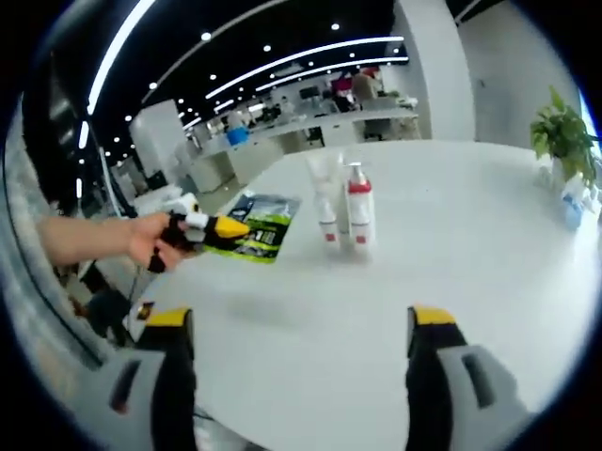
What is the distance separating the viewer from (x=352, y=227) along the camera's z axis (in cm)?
29.2

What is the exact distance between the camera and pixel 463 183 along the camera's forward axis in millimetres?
415

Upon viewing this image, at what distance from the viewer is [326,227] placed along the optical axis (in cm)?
31.4

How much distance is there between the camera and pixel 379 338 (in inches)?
8.08

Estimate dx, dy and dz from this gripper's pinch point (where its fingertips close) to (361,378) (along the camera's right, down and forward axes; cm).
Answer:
(6.0, 12.6, 4.1)

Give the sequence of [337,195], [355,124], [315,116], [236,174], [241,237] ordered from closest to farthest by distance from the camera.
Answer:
1. [241,237]
2. [337,195]
3. [355,124]
4. [236,174]
5. [315,116]

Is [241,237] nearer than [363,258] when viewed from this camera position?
Yes

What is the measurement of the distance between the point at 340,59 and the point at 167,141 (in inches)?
194.15

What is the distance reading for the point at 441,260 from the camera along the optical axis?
26.5cm

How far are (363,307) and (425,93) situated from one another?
8.665ft

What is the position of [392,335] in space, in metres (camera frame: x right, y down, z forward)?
(0.118, 0.144, 0.201)

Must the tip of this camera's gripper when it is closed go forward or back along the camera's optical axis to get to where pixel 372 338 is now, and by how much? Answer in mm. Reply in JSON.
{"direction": "forward", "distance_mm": 81}

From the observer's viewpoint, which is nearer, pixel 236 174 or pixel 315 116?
pixel 236 174

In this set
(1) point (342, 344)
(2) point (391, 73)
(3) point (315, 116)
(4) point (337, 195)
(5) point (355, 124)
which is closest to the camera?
(1) point (342, 344)

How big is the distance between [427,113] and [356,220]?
2.56m

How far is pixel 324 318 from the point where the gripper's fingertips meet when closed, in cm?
15.4

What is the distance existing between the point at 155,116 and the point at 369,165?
183.63 inches

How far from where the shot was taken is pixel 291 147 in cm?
292.7

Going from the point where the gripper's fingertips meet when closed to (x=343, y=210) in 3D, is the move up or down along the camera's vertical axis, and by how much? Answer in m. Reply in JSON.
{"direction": "up", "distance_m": 0.075}

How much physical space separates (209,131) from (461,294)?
19.293ft

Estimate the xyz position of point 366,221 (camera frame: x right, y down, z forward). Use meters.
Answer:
(0.097, -0.003, 0.279)

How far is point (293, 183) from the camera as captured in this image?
0.71 m

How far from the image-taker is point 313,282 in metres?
0.32

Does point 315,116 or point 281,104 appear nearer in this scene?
point 315,116

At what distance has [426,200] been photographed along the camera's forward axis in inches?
16.07

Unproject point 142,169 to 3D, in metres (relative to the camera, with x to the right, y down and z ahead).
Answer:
(-3.983, -1.358, 3.636)

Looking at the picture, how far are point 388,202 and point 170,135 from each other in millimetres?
4713
